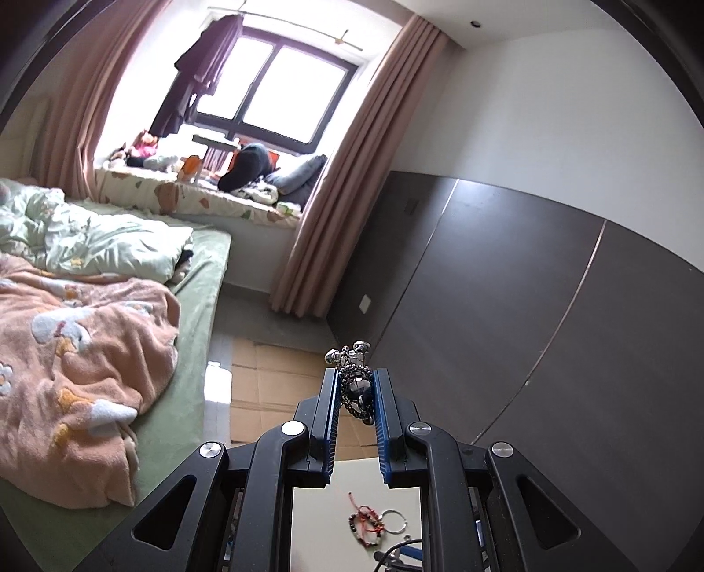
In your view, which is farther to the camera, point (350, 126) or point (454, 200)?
point (350, 126)

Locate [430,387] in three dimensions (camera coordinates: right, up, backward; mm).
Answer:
(304, -324, -1015)

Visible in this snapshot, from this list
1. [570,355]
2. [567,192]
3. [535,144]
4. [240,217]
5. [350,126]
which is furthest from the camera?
[240,217]

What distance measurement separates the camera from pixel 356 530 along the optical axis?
335mm

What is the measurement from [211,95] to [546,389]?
2.755 metres

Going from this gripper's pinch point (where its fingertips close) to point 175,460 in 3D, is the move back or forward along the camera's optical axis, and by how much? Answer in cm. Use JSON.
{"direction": "forward", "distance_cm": 18.3}

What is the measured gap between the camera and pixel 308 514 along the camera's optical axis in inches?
13.40

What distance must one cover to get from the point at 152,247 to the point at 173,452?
0.664 m

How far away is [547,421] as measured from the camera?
57.2 cm

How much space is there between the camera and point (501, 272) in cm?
84.3

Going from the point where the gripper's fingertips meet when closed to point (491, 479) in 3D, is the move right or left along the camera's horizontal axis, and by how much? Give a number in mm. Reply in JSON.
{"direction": "right", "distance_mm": 39}

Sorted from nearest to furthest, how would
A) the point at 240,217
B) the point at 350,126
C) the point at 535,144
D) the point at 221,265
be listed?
1. the point at 535,144
2. the point at 221,265
3. the point at 350,126
4. the point at 240,217

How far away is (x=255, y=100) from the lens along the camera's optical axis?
188.2cm

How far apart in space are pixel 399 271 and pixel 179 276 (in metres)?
1.026

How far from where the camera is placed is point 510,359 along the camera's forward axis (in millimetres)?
746

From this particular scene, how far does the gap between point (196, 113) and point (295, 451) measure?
100.70 inches

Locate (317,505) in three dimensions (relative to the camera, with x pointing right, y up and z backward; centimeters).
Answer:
(-6.1, -33.5, -36.2)

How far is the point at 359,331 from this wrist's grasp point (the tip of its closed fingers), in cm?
147.3

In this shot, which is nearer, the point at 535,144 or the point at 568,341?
the point at 568,341

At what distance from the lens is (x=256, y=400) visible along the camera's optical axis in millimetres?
1082

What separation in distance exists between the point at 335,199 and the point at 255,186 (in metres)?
0.679

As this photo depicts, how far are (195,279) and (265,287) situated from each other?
0.965 m

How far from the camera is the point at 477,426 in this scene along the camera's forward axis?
2.556 feet

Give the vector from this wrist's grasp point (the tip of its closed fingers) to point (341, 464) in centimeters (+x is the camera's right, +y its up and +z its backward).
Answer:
(-2.5, -27.5, -33.5)

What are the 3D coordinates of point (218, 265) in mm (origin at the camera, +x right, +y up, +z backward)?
(-581, 172, -1055)

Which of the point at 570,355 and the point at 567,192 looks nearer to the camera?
the point at 570,355

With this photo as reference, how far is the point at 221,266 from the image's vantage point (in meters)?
1.076
